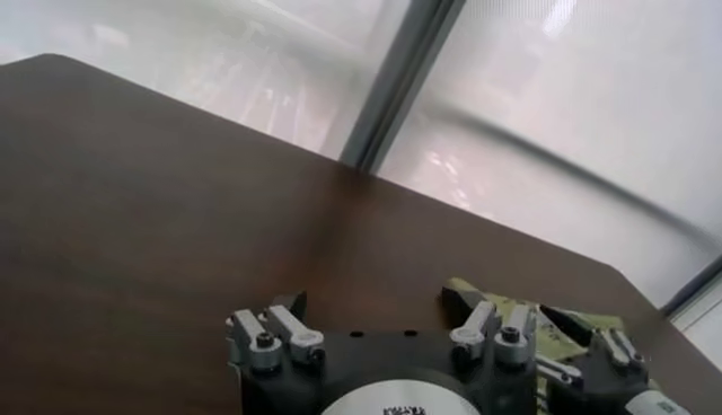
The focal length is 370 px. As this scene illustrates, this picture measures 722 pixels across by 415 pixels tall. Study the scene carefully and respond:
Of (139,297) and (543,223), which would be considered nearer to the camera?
(139,297)

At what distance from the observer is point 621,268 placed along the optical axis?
3.553ft

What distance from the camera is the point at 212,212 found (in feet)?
1.387

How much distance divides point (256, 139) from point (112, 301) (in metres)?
0.367

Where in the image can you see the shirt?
[549, 329]

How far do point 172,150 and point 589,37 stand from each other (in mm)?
824

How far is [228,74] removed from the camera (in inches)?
28.97

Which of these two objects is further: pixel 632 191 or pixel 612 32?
pixel 632 191

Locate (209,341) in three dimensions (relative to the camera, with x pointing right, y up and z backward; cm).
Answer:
(-12.4, -10.7, -29.9)

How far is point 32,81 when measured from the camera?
0.473 m

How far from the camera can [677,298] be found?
44.36 inches

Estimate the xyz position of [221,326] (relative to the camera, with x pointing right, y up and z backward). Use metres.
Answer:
(-0.120, -0.100, -0.314)

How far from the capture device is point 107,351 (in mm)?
261

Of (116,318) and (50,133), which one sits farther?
(50,133)

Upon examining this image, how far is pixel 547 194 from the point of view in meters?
0.944

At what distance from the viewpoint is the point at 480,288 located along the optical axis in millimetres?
534

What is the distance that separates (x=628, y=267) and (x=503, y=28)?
80.6cm

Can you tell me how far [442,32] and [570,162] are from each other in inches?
17.93
